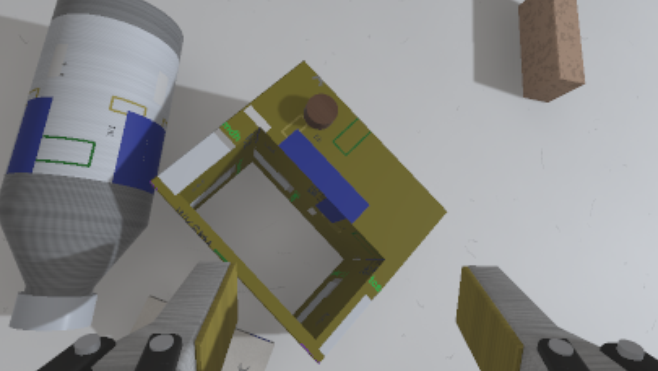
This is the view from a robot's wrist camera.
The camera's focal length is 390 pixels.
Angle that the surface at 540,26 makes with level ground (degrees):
90
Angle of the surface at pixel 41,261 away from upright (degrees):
58
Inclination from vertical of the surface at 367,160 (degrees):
90
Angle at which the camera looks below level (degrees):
73
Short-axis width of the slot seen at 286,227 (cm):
4
